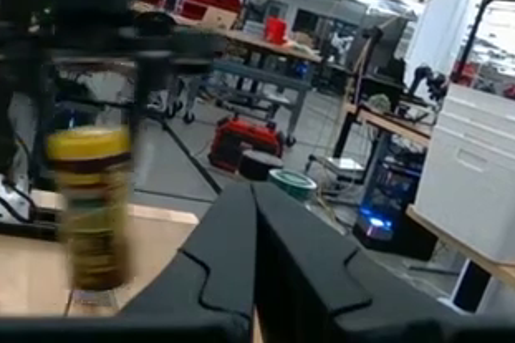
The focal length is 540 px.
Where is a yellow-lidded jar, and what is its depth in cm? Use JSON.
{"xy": [88, 149], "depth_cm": 35.3}
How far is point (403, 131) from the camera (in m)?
3.281
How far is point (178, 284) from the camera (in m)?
0.066
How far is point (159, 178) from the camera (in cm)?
349.4
